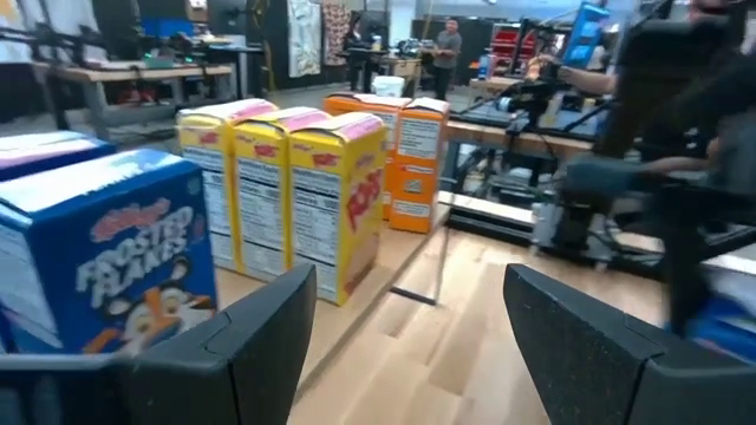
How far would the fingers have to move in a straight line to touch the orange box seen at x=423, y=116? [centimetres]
26.5
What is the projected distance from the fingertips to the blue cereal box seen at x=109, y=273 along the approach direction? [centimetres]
3.4
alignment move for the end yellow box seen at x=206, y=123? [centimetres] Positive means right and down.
(-13.1, -2.6)
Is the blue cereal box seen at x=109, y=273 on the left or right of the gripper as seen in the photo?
left
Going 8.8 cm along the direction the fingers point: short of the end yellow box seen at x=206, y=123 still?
Yes
